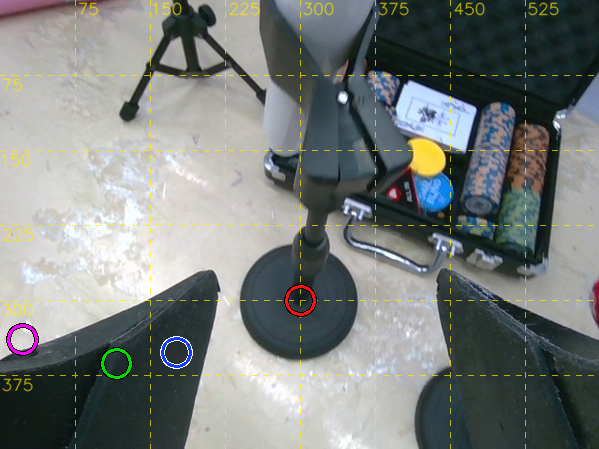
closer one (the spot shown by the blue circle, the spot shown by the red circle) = spot shown by the blue circle
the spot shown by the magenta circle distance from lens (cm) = 35.9
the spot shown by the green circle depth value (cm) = 8.0
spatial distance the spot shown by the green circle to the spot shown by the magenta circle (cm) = 35.0
